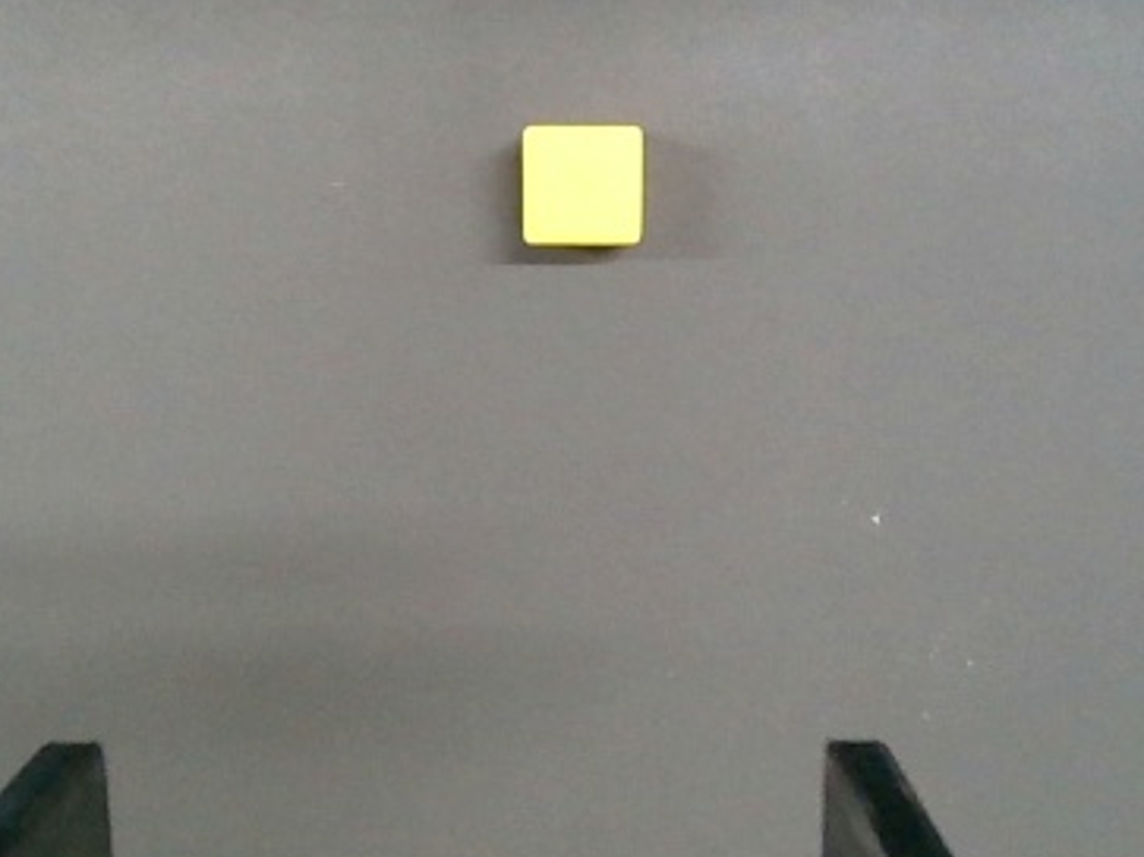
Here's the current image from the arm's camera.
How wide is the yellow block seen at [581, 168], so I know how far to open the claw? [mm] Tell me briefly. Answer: Maybe 49 millimeters.
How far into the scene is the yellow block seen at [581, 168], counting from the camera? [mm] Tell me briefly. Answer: Close to 516 millimeters.
